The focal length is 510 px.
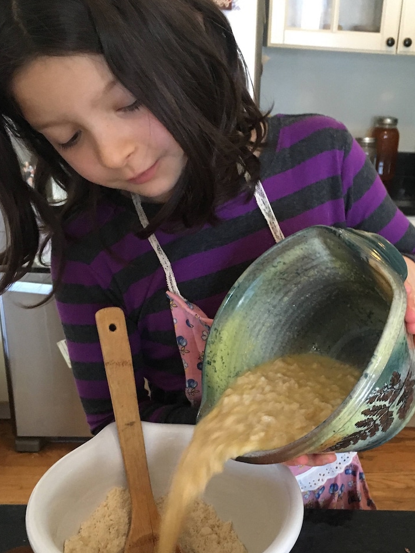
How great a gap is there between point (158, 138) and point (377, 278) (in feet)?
0.92

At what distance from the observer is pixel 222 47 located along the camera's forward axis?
0.61 metres

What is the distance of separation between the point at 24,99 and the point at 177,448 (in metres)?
0.41

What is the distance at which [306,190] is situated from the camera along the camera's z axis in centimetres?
71

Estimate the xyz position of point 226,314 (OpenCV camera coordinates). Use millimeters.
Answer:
(21, 42, 567)

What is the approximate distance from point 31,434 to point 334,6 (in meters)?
1.74

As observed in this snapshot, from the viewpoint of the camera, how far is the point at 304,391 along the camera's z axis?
0.56 m

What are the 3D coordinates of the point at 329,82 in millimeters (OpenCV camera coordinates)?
(481, -763, 2016)

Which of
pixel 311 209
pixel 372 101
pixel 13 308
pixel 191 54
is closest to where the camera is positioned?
pixel 191 54

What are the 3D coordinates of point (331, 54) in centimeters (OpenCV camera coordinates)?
(48, -86, 198)

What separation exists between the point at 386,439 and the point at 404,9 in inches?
62.5

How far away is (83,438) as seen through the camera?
1813 millimetres

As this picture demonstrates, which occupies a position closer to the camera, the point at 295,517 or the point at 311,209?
the point at 295,517

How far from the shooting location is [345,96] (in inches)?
79.7

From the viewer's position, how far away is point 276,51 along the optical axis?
1.98 m

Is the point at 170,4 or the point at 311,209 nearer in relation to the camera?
the point at 170,4

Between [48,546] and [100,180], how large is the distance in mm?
384

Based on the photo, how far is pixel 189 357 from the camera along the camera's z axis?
72 cm

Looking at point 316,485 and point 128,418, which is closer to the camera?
point 128,418

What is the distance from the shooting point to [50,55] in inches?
19.5

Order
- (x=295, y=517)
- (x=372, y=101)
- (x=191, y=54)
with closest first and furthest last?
(x=295, y=517)
(x=191, y=54)
(x=372, y=101)

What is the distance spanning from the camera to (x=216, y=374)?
1.88 ft

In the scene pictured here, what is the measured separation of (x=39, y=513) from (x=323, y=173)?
534 mm
